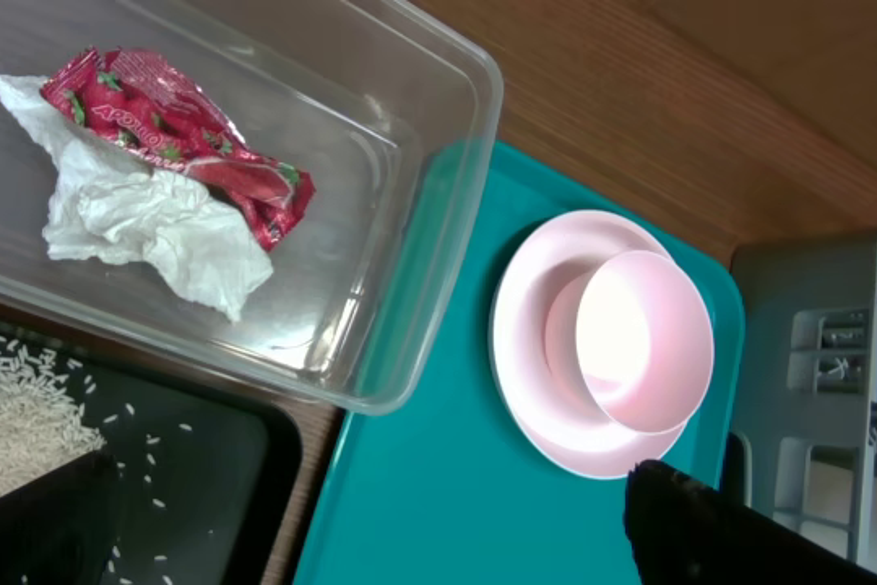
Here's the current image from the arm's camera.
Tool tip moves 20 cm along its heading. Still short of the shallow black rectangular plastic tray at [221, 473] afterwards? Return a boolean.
false
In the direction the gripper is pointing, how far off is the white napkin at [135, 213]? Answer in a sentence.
The forward distance from the fingertips along the tool axis to the white napkin at [135, 213] is 17.6 cm.
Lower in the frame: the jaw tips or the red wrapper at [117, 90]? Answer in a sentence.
In the frame, the jaw tips appear lower than the red wrapper at [117, 90].
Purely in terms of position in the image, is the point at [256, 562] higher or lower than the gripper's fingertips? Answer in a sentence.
In the image, the point at [256, 562] appears lower than the gripper's fingertips.
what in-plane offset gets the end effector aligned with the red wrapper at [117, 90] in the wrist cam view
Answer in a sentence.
The in-plane displacement between the gripper axis and the red wrapper at [117, 90] amounts to 12.4 cm left and 5.0 cm up.
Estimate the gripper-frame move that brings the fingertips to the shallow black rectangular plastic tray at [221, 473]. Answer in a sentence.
Using the gripper's own axes, the move from the fingertips to the shallow black rectangular plastic tray at [221, 473] is 8.5 cm left, 14.5 cm down and 14.7 cm forward.
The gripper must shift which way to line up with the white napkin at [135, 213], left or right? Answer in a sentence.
With the gripper as reference, the white napkin at [135, 213] sits to the left.
